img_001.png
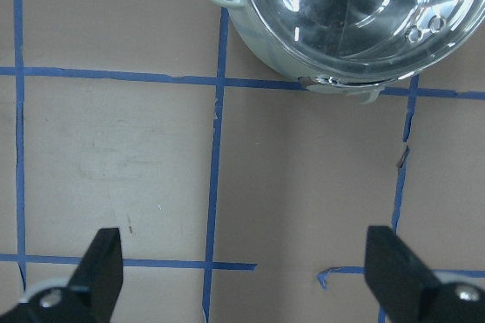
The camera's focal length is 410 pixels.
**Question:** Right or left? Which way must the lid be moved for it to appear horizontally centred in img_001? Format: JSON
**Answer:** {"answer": "left"}

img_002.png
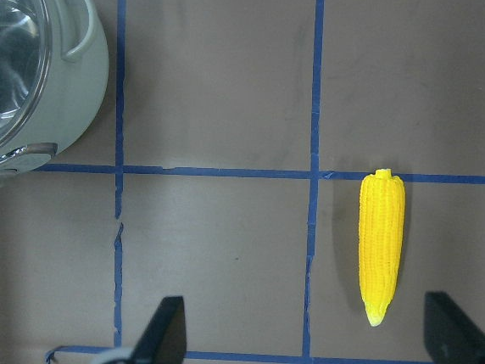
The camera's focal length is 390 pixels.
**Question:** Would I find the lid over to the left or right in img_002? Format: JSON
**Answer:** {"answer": "left"}

